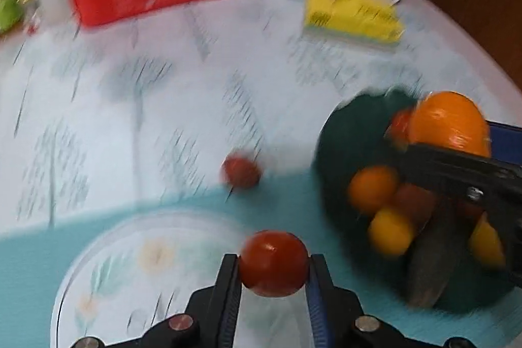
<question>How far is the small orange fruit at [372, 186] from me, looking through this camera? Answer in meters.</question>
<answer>about 0.235 meters</answer>
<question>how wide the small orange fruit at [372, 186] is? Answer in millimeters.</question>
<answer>about 35 millimeters</answer>
